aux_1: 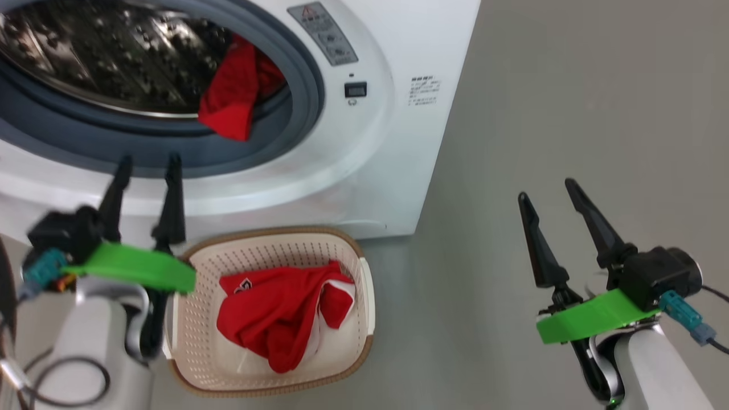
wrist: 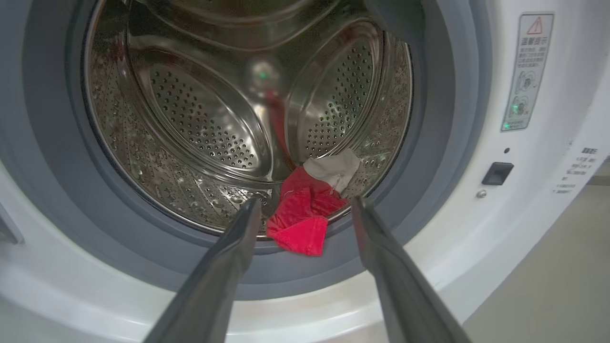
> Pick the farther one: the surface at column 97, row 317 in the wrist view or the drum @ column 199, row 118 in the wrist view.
the drum @ column 199, row 118 in the wrist view
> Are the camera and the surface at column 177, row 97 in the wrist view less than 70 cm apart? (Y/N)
Y
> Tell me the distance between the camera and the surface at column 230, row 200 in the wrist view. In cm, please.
52.0 cm
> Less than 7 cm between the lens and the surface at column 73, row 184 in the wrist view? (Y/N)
N
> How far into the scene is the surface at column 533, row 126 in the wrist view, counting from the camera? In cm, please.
18.1 cm
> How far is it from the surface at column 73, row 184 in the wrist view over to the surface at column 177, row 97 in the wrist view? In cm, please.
37.2 cm
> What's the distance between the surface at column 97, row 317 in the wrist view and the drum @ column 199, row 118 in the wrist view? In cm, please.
39.5 cm
